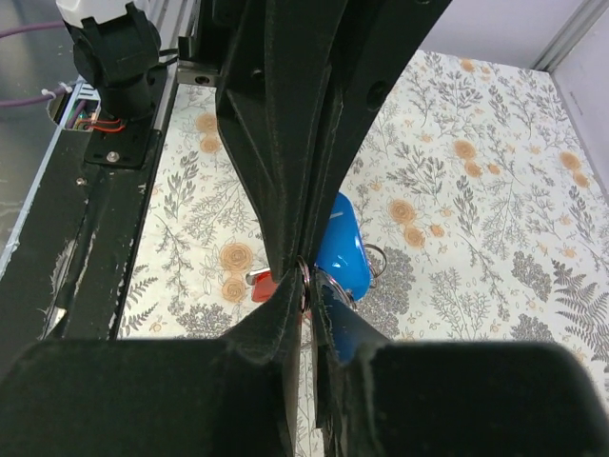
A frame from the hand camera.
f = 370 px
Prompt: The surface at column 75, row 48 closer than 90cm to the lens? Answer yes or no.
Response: yes

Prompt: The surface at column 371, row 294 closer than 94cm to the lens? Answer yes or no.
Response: yes

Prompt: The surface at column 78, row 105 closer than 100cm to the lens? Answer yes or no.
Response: yes

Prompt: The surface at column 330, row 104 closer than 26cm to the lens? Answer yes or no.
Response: yes

